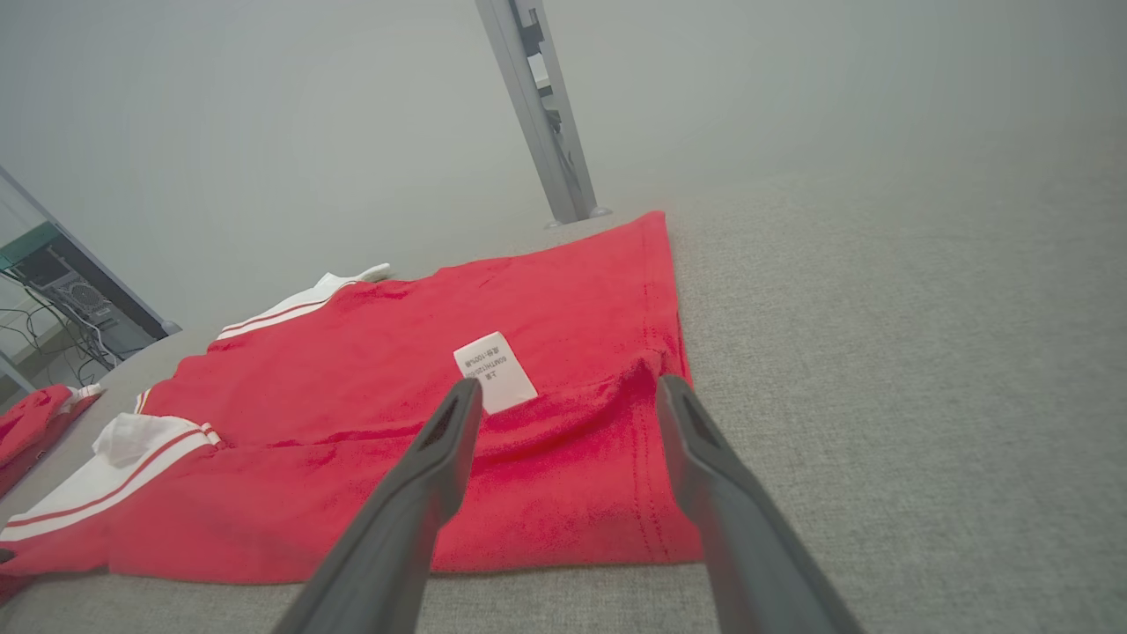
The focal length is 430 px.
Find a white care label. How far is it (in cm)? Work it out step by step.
Location: (487, 359)
Endpoints: (475, 341), (513, 405)
Apparent size = sqrt((513 - 475)**2 + (405 - 341)**2) = 74 px
Actual size ~ 3.0 cm
Depth = focal length * actual size / apparent size = 430 * 3.0 / 74 = 17.4 cm
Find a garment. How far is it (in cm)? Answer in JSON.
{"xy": [264, 438], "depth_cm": 24.1}
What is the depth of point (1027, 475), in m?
0.126
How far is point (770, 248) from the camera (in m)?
0.245
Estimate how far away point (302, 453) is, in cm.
21.2
